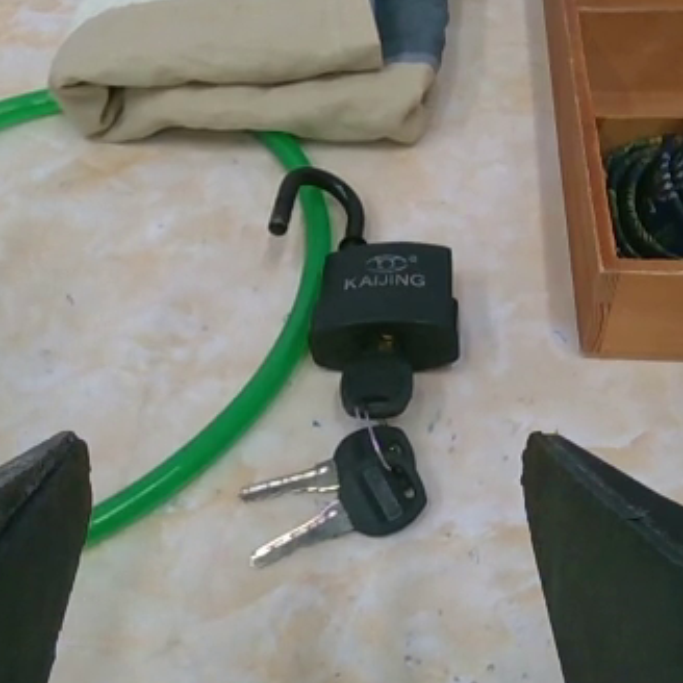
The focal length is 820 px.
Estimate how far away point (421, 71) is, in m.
0.395
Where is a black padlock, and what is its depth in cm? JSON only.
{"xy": [386, 309], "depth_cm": 30.5}
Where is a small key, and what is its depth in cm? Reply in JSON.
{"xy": [371, 475], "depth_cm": 27.8}
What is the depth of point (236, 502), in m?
0.291
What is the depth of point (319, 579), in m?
0.270
